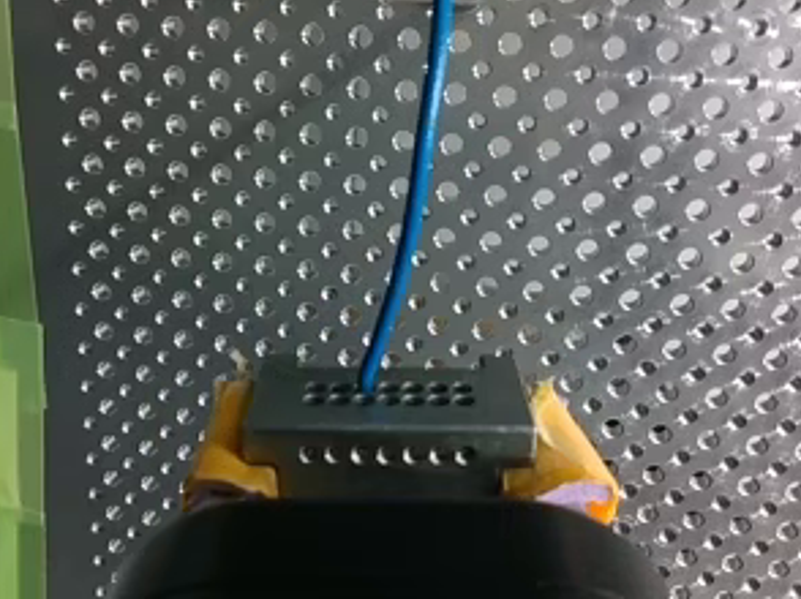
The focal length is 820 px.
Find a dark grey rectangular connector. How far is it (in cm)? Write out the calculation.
Location: (423, 439)
Endpoints: (246, 427), (532, 427)
Apparent size = 532 - 246 = 286 px
Real size ≈ 4.1 cm
Distance from the camera = focal length · real size / apparent size = 820 · 4.1 / 286 = 11.8 cm
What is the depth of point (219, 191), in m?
0.363
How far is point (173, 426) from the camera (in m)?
0.404
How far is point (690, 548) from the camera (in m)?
0.376
